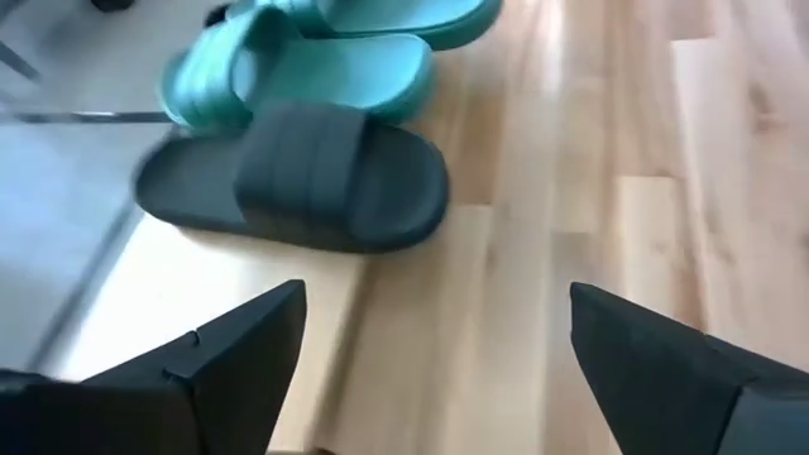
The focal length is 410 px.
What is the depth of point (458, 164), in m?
0.337
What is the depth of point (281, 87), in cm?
32.5
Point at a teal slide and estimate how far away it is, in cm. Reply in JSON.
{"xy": [250, 65], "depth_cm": 32.2}
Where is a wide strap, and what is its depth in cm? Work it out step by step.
Position in the image: (301, 145)
Opposite edges: (285, 235), (308, 104)
Size in the image = sqrt((308 - 285)**2 + (235 - 104)**2) = 133 px
True size ~ 8.3 cm
Depth = focal length * true size / size in the image = 410 * 8.3 / 133 = 25.6 cm
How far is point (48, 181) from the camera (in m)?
2.011
